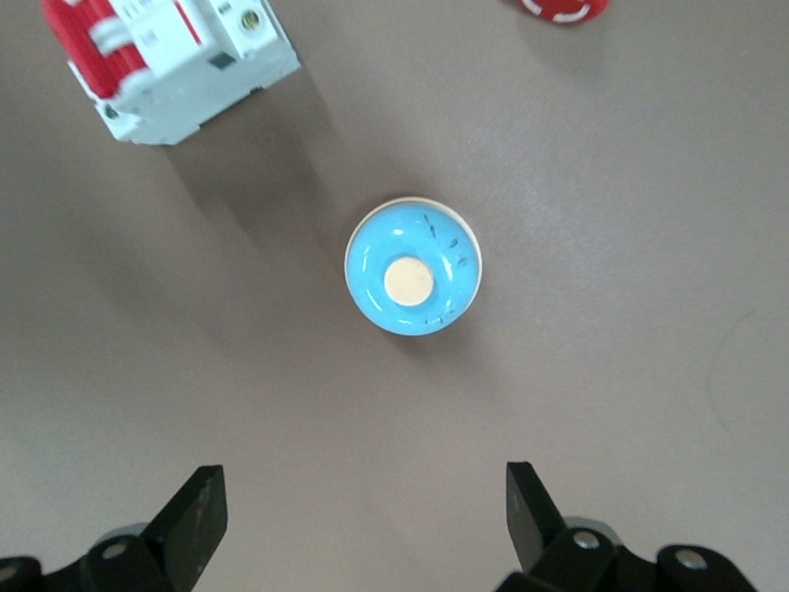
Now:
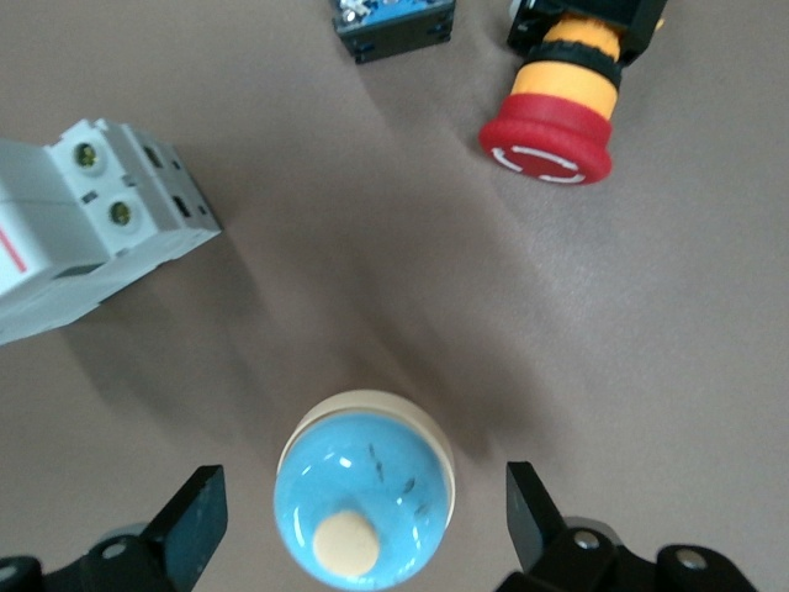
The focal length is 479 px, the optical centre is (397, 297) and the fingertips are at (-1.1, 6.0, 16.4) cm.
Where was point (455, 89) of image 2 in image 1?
out of view
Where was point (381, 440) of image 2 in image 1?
[432, 214]
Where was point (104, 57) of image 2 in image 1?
out of view
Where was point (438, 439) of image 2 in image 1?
[469, 229]
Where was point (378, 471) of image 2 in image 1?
[431, 230]
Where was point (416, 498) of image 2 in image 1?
[458, 253]
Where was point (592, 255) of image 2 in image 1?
[589, 88]
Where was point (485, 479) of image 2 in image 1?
[502, 265]
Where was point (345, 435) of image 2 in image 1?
[406, 211]
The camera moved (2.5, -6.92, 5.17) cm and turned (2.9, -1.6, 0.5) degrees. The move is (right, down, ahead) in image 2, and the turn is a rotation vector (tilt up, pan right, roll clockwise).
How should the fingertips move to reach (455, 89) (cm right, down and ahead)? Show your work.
In image 1: out of view, so can't triangulate
Depth ~ 15.4 cm
Right of the camera = (x - centre x) * depth / focal length = (455 - 397) * 15.4 / 479 = 1.9 cm
Down from the camera = (y - centre y) * depth / focal length = (89 - 297) * 15.4 / 479 = -6.7 cm
From the fingertips = (right, down, depth) - fingertips = (1.9, -6.7, 15.4) - (-1.1, 6.0, 16.4) = (3.0, -12.7, -1.0) cm
Between the fingers? no
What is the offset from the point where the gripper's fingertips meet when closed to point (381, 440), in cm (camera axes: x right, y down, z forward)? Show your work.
In image 1: (432, 214)
Lens distortion: small
Without the rotation = (432, 214) rotated by (-2.9, 1.6, -0.5) degrees = (445, 238)
Disparity in y = 238 - 440 = -202 px
Pixels from centre = 238 - 297 = -59 px
Depth = (focal length * move down - pixels from centre * move ahead) / disparity = (479 * (-6.92) - (-59) * 5.17) / (-202) = (-3314.68 - (-305.03)) / (-202) = -3009.65 / (-202) = 14.9 cm
Right of the camera = (x - centre x) * depth / focal length = (381 - 397) * 14.9 / 479 = -0.5 cm
Down from the camera = (y - centre y) * depth / focal length = (440 - 297) * 14.9 / 479 = 4.4 cm
From the fingertips = (right, down, depth) - fingertips = (-0.5, 4.4, 14.9) - (-1.1, 6.0, 16.4) = (0.6, -1.6, -1.5) cm
Between the fingers? maybe
